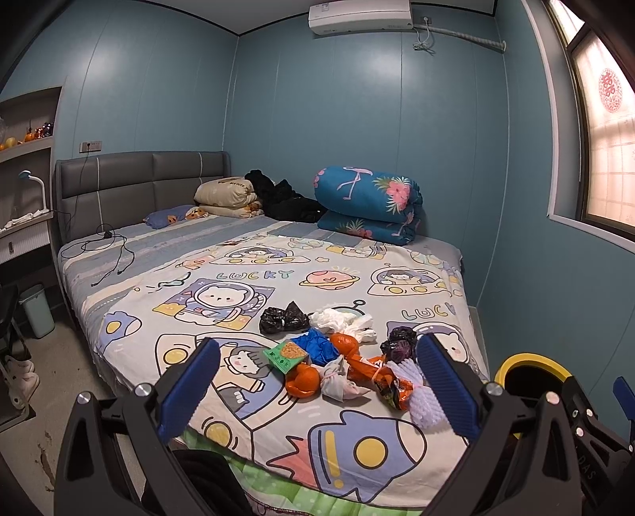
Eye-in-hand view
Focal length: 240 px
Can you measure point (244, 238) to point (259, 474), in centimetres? 117.7 cm
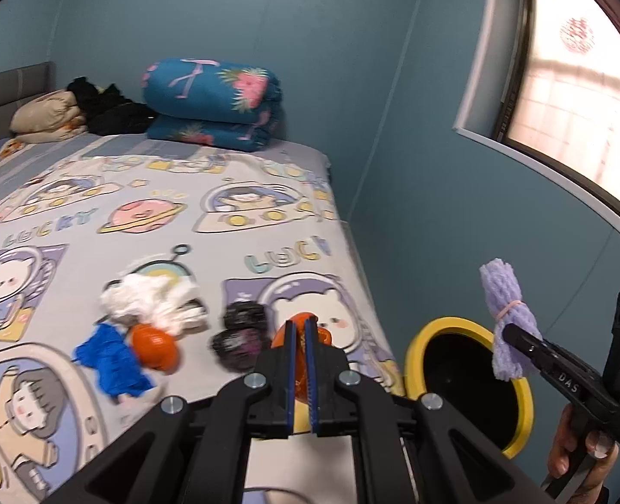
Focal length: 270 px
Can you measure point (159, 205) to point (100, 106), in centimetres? 138.0 cm
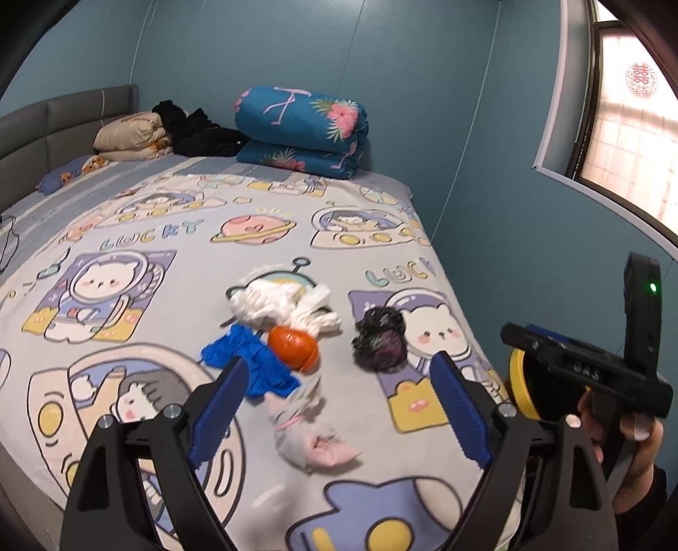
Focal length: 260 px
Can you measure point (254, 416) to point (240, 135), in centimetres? 164.3 cm
